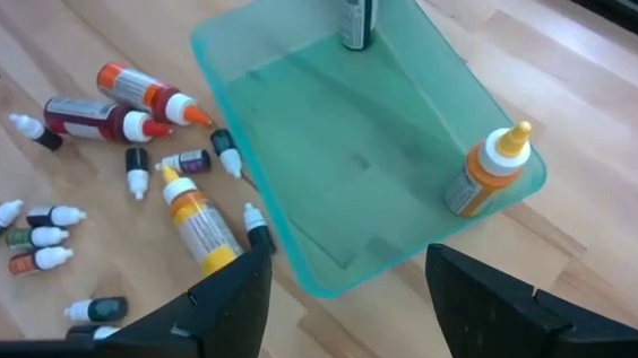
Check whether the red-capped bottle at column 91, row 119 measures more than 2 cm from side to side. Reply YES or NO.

YES

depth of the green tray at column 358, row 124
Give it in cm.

34.5 cm

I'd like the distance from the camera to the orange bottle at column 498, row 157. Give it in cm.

22.4 cm

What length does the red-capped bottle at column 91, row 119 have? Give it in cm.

11.9 cm

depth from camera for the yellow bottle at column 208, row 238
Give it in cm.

28.6 cm

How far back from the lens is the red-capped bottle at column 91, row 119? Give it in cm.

33.3 cm

